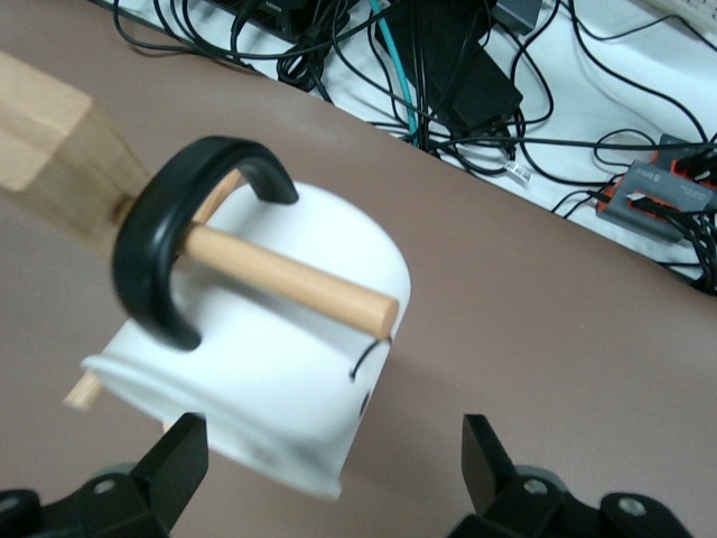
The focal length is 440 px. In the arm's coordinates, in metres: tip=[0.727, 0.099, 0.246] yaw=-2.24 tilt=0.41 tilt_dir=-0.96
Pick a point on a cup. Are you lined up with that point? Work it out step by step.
Cup: pixel (290, 370)
Spot straight below the gripper: (334, 438)
Gap right in the picture: about -0.015 m
Gap up in the picture: about 0.022 m
Picture right, in the arm's axes = (cos(yaw), sin(yaw)) = (cos(-2.24), sin(-2.24)) = (-0.620, -0.784)
Picture up, in the arm's axes = (-sin(yaw), cos(yaw)) = (0.784, -0.620)
Move = gap right * picture right + gap up * picture up = -0.015 * (-0.620, -0.784) + 0.022 * (0.784, -0.620) = (0.027, -0.002) m
Target = tip + move = (0.727, 0.099) + (0.027, -0.002) = (0.754, 0.097) m
Length of the move = sqrt(0.027^2 + (-0.002)^2) = 0.027 m
Lined up (within 0.02 m)? 0.027 >= 0.02, so no
